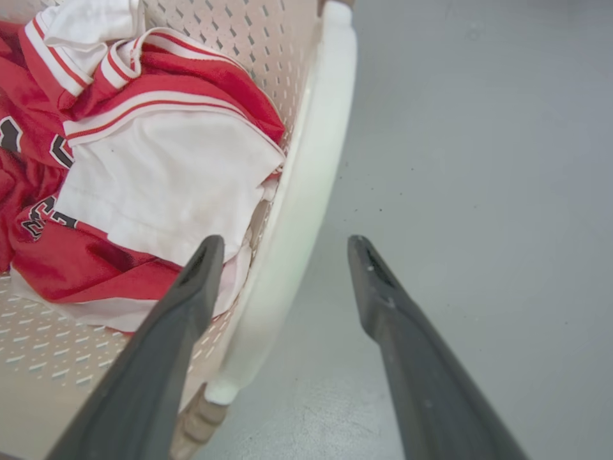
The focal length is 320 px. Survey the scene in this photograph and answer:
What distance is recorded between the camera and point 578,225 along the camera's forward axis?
266 mm

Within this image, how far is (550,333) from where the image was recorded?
0.258 m

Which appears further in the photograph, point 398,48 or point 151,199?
point 398,48

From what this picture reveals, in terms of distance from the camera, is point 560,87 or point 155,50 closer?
point 155,50

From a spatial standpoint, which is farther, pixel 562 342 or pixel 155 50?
pixel 562 342

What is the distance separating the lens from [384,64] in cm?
26.5

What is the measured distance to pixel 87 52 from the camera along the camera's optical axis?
0.654 ft

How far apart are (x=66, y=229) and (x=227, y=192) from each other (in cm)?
11.3

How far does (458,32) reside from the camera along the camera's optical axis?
0.268m

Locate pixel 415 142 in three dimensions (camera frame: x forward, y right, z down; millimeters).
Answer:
(264, 88, -72)

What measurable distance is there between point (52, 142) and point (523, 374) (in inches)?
15.81

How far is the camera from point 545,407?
0.824ft

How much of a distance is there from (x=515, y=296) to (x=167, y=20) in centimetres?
33.1

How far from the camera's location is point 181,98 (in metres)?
0.195

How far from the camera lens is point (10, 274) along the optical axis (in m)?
0.204

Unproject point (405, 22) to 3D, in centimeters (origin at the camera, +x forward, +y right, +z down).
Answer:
(26.6, 8.3, -17.4)

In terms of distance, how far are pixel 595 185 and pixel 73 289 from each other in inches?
15.95

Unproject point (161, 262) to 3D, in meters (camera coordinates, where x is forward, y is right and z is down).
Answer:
(0.210, -0.100, 0.023)

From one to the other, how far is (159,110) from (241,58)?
0.065 meters

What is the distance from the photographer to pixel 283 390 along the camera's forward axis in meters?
0.251

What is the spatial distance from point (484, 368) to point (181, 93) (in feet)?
0.980
